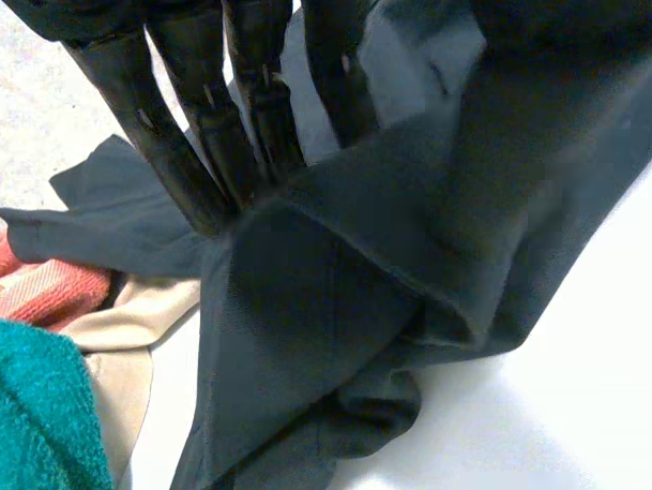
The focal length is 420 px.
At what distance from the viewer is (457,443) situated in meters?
0.142

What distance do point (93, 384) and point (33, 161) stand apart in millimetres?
437

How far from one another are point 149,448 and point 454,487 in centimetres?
14.6

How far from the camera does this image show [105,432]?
205 millimetres

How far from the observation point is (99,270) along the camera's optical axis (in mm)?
272

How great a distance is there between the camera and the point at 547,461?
13.0 centimetres

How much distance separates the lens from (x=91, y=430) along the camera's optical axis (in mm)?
185

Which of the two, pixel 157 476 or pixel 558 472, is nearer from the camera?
pixel 558 472

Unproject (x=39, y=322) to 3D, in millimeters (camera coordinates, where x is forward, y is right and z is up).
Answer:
(256, -178, -48)

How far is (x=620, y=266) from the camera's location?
0.157 metres

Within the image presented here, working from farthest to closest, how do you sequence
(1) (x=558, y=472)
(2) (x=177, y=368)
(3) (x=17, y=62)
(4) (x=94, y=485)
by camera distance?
(3) (x=17, y=62) > (2) (x=177, y=368) > (4) (x=94, y=485) > (1) (x=558, y=472)

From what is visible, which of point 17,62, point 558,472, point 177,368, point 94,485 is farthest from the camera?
point 17,62

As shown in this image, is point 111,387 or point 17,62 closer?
point 111,387

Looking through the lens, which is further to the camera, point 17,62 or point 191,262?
point 17,62

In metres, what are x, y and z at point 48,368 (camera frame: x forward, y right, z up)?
(0.194, -0.130, -0.058)

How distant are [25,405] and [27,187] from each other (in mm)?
453

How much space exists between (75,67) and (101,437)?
51.4 centimetres

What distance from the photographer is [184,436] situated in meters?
0.197

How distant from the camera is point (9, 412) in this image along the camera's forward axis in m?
0.170

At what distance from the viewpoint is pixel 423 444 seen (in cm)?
14.5

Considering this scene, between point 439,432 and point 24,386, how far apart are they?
0.591ft

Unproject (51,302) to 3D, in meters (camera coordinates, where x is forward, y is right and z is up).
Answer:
(0.259, -0.171, -0.036)

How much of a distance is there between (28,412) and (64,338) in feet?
0.135
